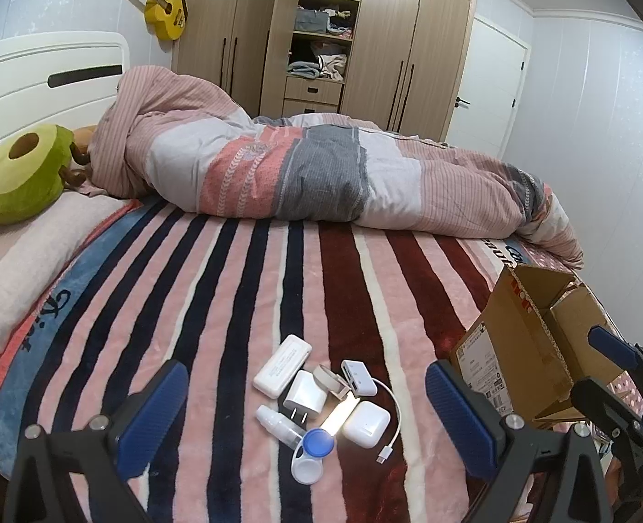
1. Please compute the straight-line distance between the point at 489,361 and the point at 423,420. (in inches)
~4.1in
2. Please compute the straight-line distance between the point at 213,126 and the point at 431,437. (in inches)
~30.6in
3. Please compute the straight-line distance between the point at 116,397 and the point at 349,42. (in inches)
~88.8in
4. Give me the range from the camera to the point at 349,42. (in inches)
~62.4in
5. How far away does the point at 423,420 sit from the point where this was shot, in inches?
~11.1in
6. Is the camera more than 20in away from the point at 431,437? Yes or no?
No
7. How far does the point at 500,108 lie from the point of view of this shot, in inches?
~87.7in
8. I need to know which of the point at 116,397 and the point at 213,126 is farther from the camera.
The point at 213,126
